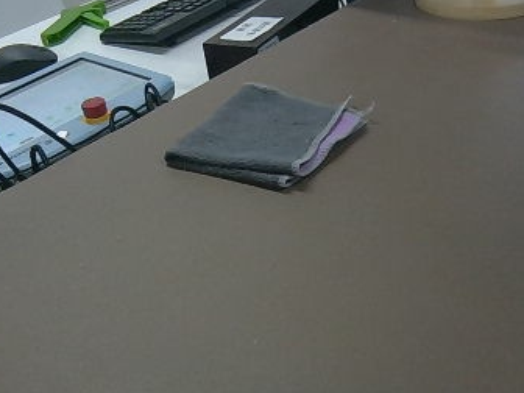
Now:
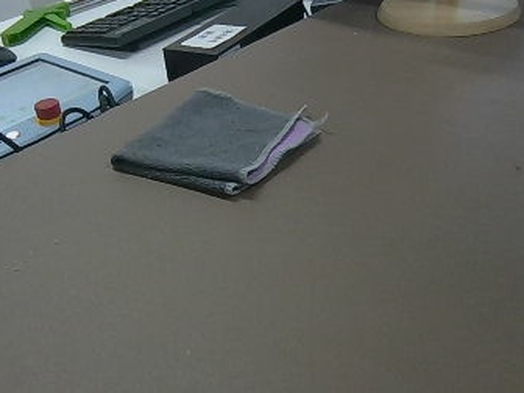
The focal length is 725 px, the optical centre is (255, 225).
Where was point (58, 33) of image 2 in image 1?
[96, 31]
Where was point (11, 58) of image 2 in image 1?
[53, 58]
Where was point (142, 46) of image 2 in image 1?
[180, 40]
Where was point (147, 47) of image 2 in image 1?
[184, 42]
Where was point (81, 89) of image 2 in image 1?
[125, 87]
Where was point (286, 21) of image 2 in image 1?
[322, 10]
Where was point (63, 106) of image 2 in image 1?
[109, 105]
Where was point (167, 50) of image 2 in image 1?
[207, 45]
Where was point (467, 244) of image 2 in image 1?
[519, 228]
